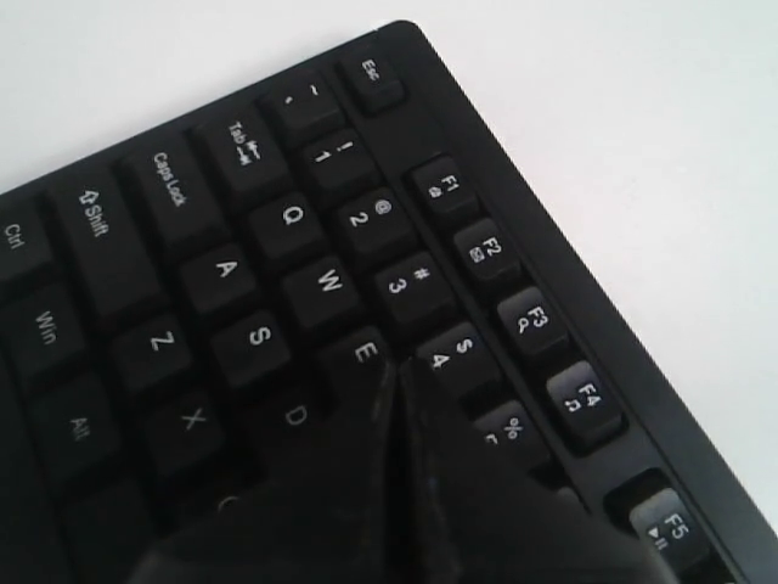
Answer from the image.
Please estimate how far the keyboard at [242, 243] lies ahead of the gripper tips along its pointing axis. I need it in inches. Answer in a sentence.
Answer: Only counting the approach direction, the keyboard at [242, 243] is forward of the fingertip plane by 1.4 inches.
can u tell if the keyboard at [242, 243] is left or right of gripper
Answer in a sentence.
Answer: With the gripper as reference, the keyboard at [242, 243] sits to the left.
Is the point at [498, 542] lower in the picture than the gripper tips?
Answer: Yes.
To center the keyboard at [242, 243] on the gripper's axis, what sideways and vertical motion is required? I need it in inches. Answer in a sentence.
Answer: Aligning the claw with the keyboard at [242, 243] in the end effector's frame takes 1.4 inches to the left and 1.1 inches up.
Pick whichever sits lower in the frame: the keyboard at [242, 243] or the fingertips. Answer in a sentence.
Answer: In the frame, the fingertips appear lower than the keyboard at [242, 243].
